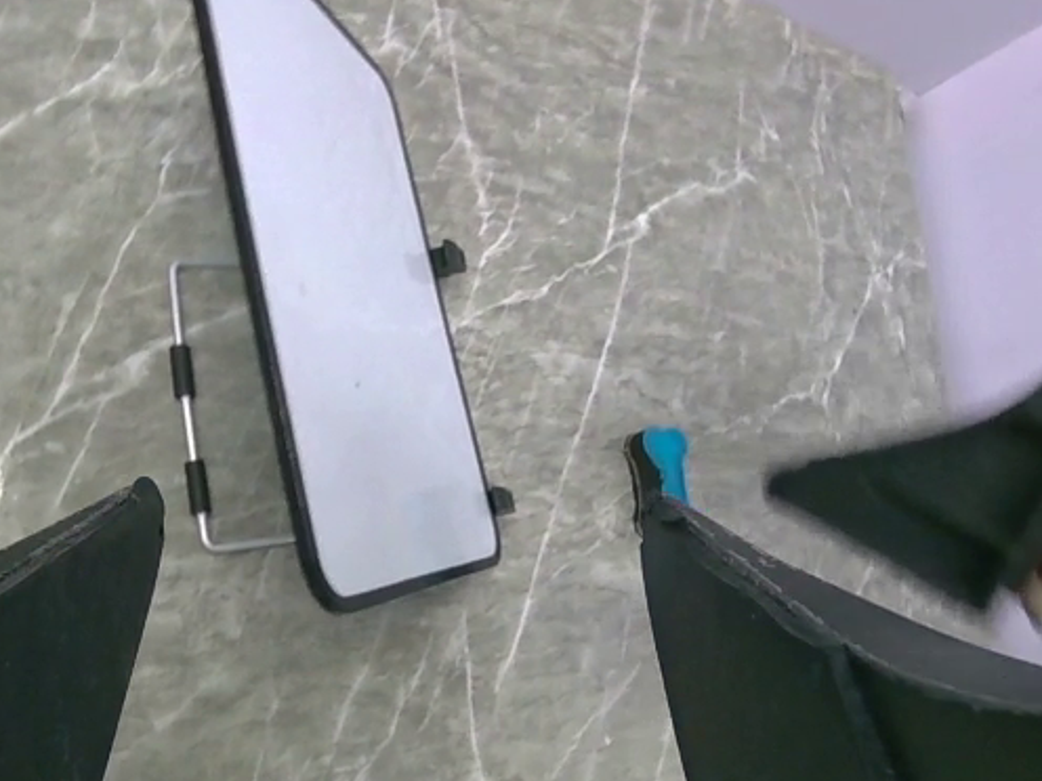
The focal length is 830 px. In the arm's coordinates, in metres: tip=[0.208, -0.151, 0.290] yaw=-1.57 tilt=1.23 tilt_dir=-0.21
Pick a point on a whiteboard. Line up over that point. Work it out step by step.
Whiteboard: at (383, 471)
Going straight down, the gripper lands at: (125, 596)
Offset right in the picture ≈ 0.075 m
Offset up in the picture ≈ 0.047 m
Picture right, in the arm's axes = (cos(yaw), sin(yaw)) = (cos(-1.57), sin(-1.57)) = (0.001, -1.000)
Picture up, in the arm's axes = (-sin(yaw), cos(yaw)) = (1.000, 0.001)
Move = offset right × picture right + offset up × picture up = 0.075 × (0.001, -1.000) + 0.047 × (1.000, 0.001) = (0.047, -0.075) m
New position = tip + move = (0.208, -0.151) + (0.047, -0.075) = (0.255, -0.226) m
Distance to move = √(0.047² + (-0.075)²) = 0.089 m
Already lined up (within 0.02 m)? 0.089 ≥ 0.02, so no
